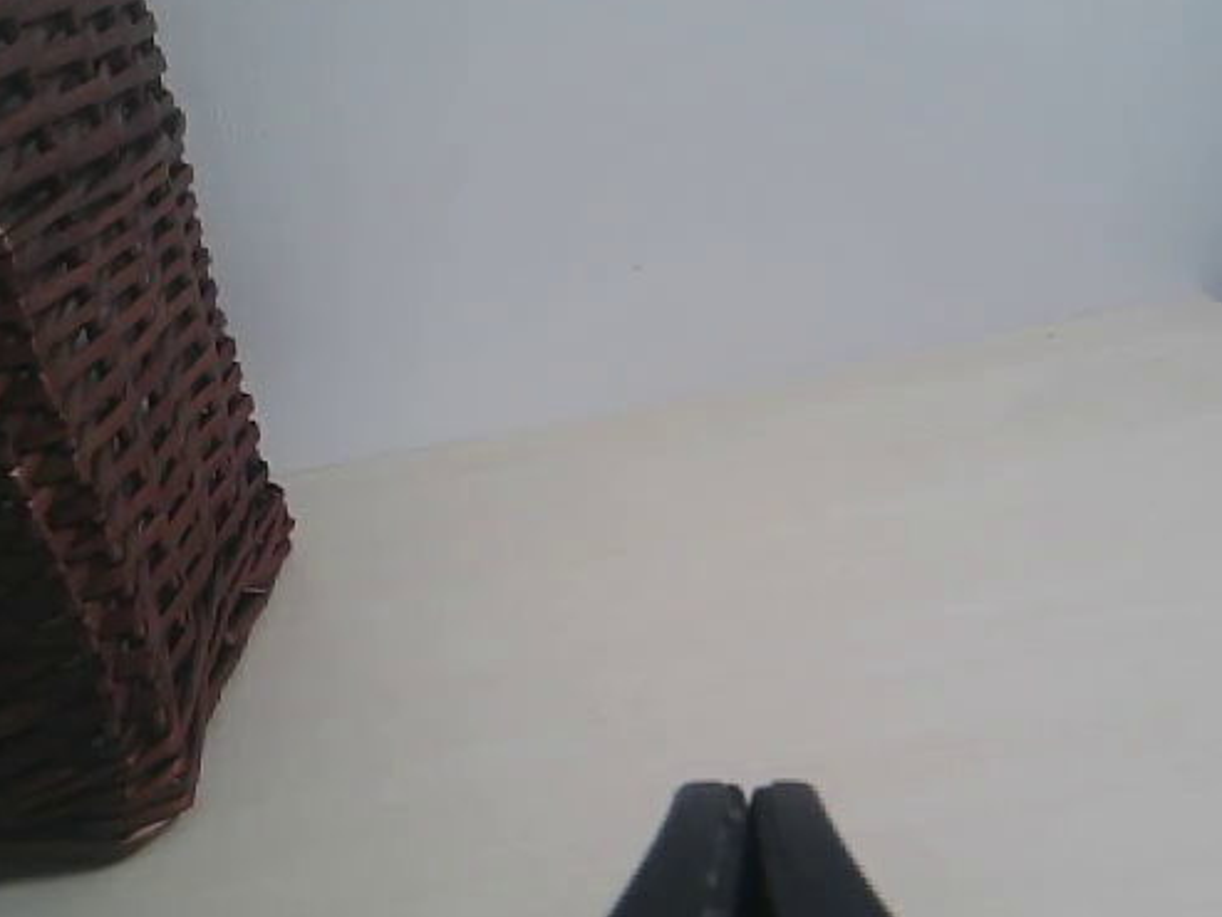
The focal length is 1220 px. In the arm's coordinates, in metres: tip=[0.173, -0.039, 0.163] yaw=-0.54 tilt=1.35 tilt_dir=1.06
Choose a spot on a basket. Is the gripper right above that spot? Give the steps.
Basket: at (120, 524)
Going straight down, the gripper lands: below the image
Offset right in the image ≈ -0.201 m
Offset up in the image ≈ 0.238 m
Image right, in the arm's axes = (cos(yaw), sin(yaw)) = (cos(-0.54), sin(-0.54)) = (0.858, -0.514)
Image up, in the arm's axes = (-sin(yaw), cos(yaw)) = (0.514, 0.858)
Move = offset right * image right + offset up * image up = -0.201 * (0.858, -0.514) + 0.238 * (0.514, 0.858) = (-0.050, 0.308) m
Goal = tip + move = (0.173, -0.039) + (-0.050, 0.308) = (0.123, 0.269) m
Length of the move = sqrt((-0.050)^2 + 0.308^2) = 0.312 m
Lined up (within 0.02 m)? 0.312 >= 0.02, so no
